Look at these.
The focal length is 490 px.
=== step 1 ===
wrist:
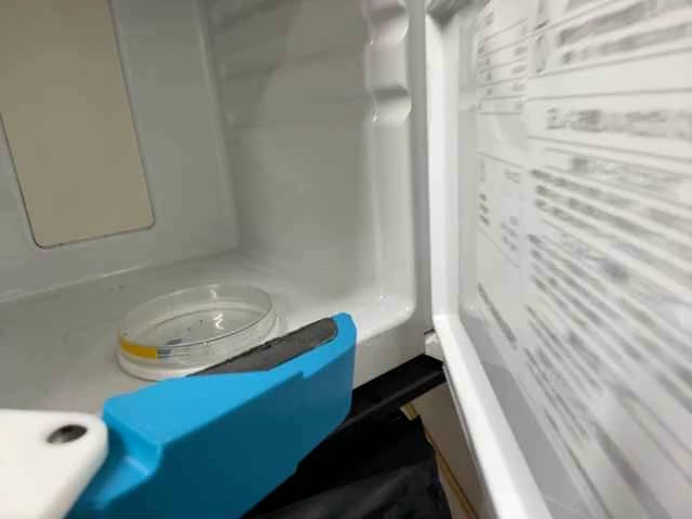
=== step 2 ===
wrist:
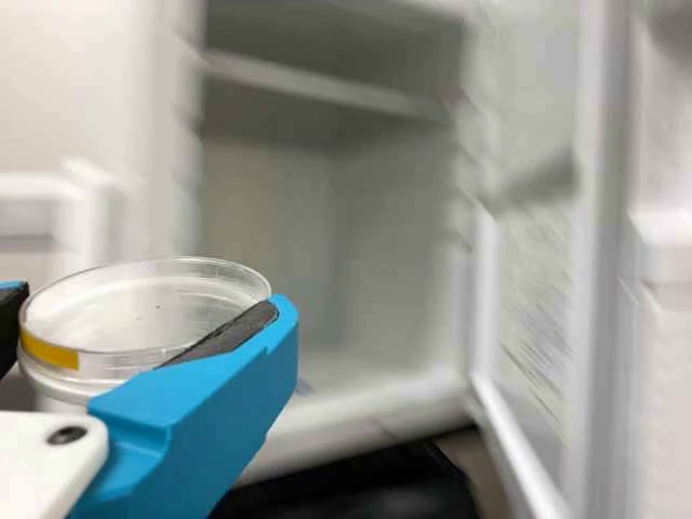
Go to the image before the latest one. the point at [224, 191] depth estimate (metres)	0.442
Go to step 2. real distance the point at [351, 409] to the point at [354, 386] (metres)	0.036
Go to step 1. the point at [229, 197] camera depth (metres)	0.446
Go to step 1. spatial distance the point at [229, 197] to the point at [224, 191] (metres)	0.007
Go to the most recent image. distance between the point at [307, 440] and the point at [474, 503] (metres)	0.129
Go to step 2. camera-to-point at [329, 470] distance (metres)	0.377
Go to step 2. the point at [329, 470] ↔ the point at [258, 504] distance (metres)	0.062
